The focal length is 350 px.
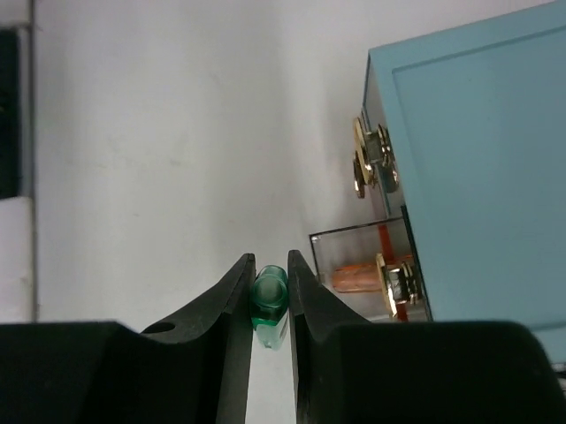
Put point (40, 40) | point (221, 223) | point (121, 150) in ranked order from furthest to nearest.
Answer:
1. point (40, 40)
2. point (121, 150)
3. point (221, 223)

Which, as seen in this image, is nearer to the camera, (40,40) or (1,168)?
(1,168)

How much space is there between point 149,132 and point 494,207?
0.32m

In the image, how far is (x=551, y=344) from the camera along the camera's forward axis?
0.15 meters

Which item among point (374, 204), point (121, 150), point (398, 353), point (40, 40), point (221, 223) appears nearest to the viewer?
point (398, 353)

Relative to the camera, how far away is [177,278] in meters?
0.33

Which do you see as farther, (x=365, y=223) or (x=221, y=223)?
(x=221, y=223)

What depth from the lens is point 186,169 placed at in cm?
34.5

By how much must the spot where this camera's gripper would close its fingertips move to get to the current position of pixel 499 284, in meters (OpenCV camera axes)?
(0.101, 0.012, 0.006)

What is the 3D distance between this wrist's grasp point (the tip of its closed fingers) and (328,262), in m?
0.17

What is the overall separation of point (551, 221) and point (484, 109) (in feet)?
0.20

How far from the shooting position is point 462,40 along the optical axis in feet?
0.55

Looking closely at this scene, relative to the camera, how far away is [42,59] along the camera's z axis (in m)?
0.39

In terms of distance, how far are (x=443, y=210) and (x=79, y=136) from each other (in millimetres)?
370

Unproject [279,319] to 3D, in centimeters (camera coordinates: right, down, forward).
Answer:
(-0.2, 3.5, 11.7)

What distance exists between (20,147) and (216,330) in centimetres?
41.7

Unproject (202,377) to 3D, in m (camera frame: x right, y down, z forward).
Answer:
(-0.012, 0.025, 0.052)

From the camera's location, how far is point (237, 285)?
0.10 metres

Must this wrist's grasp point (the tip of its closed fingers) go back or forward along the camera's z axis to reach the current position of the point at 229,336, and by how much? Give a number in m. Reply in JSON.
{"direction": "back", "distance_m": 0.074}

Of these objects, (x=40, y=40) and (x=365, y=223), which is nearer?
(x=365, y=223)

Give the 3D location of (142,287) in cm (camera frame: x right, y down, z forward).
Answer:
(-13.8, 7.1, 33.7)

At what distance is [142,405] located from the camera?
39 millimetres

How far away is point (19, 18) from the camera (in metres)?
0.40

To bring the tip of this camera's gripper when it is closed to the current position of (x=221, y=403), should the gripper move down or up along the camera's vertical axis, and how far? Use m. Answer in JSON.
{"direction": "down", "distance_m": 0.017}

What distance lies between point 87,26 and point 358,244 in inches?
14.97

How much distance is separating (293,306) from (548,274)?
0.430 feet

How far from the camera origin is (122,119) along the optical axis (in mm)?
365
